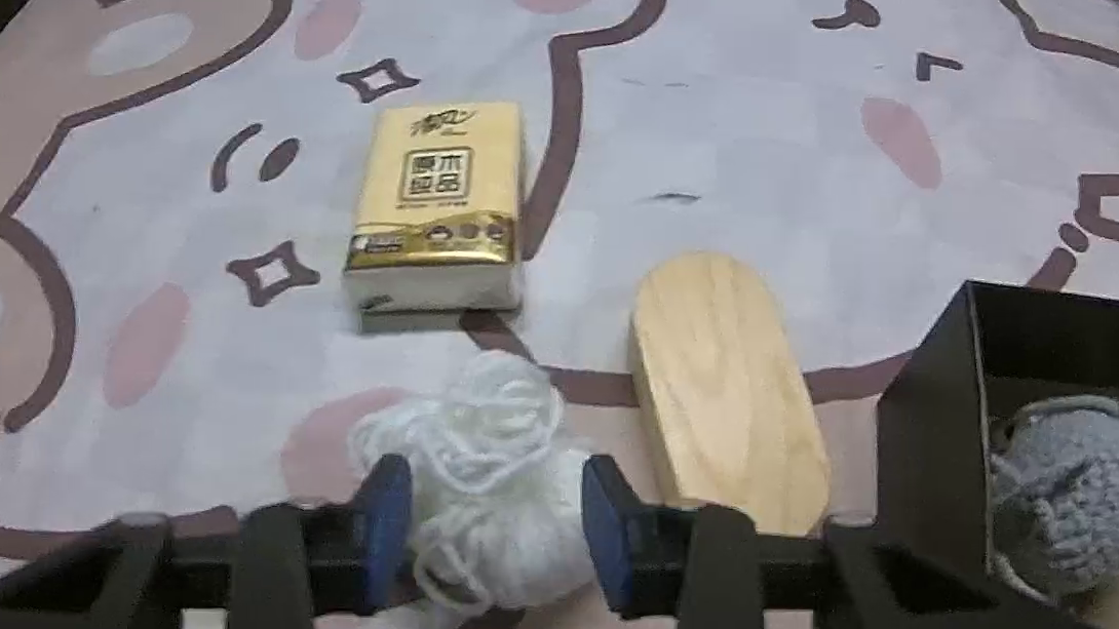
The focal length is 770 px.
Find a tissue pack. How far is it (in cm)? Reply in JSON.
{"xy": [436, 219], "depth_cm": 25.0}
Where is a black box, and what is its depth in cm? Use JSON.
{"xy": [932, 434], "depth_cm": 18.3}
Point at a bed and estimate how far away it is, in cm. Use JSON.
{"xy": [794, 106], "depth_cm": 29.5}
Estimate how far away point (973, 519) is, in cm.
15.0
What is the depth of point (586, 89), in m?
0.309
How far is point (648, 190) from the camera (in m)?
0.280
